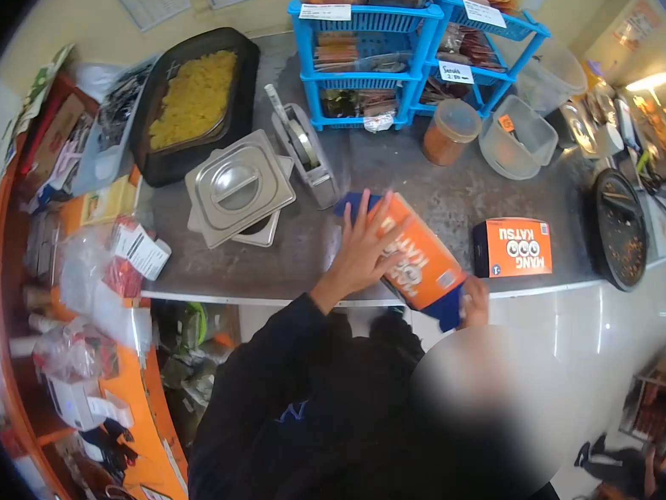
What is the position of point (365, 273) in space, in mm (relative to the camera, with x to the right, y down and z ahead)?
(50, 36, 400)

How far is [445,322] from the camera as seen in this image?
389 millimetres

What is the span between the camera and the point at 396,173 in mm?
521

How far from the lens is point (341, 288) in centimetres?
39.7

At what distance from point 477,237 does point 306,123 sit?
401 mm

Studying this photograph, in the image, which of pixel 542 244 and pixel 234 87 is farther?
pixel 234 87

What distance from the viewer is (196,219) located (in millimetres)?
432

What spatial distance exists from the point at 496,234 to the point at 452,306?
187mm

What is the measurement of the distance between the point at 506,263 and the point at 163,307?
118.3cm

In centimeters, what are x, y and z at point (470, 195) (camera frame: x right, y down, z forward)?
(29.4, -11.9, 50.4)

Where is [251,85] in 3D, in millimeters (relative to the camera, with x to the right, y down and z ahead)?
(-221, -423, 564)

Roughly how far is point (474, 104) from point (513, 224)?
31.6 centimetres

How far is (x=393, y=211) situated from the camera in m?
0.378

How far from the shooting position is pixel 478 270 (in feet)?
1.512

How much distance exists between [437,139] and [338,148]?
0.708 ft

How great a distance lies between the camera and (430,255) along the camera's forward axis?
359 millimetres

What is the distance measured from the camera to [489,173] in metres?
0.510

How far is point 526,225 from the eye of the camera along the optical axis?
1.384 ft

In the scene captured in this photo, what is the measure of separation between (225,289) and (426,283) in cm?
39.7
